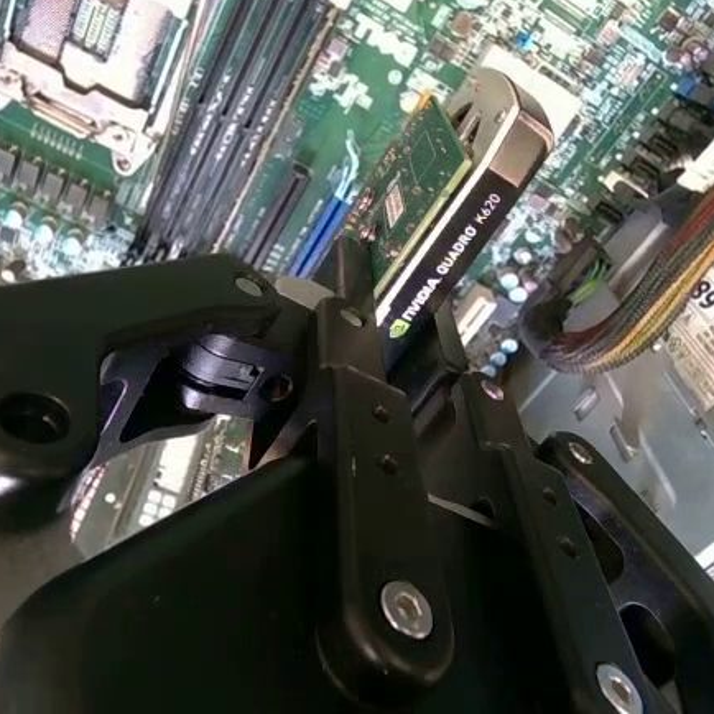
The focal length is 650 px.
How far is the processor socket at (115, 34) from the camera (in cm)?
23.8
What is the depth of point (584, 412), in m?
0.27
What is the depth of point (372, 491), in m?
0.08
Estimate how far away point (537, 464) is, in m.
0.10
